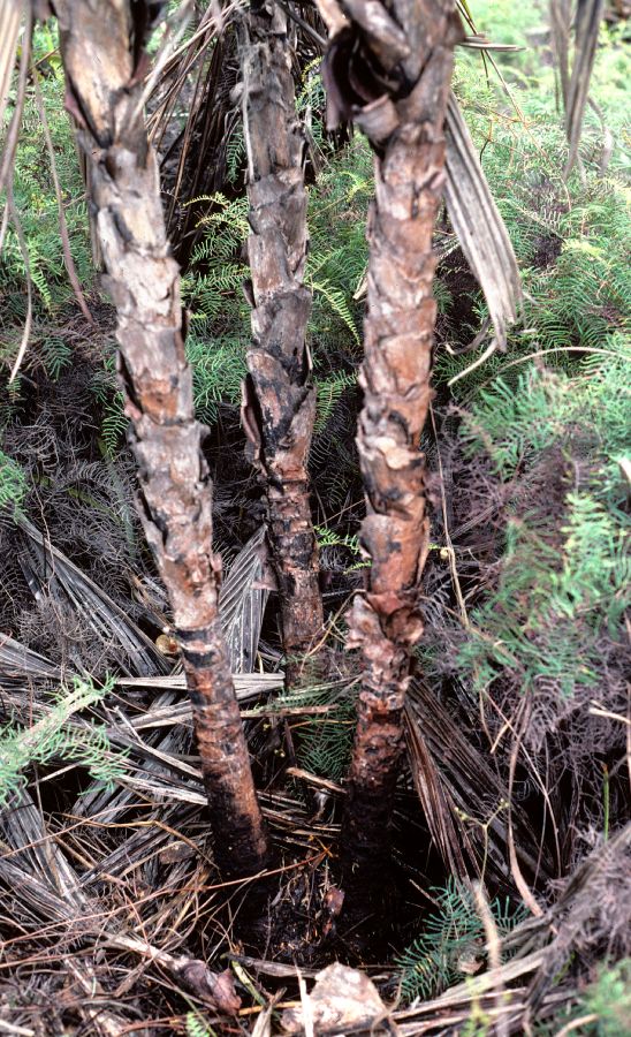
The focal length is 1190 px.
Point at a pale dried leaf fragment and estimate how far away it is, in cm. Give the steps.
Location: (479, 226)
Edges: (451, 95), (504, 348)
Size in pixels = √((504 - 451)² + (348 - 95)²) = 258 px
Actual size ≈ 32.0 cm
Distance from the camera = focal length · actual size / size in pixels = 1190 · 32.0 / 258 = 147.6 cm
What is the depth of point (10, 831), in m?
1.76
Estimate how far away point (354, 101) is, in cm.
129.9
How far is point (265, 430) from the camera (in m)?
1.74
